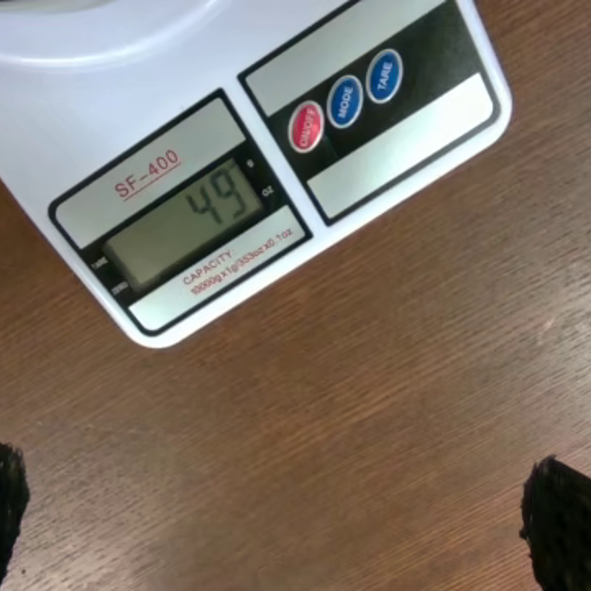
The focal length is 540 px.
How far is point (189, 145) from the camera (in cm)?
16.8
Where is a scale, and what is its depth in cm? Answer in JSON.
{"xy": [202, 132], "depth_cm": 16.7}
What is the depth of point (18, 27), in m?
0.145
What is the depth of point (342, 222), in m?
0.181
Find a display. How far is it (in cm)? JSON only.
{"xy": [209, 207], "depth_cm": 17.5}
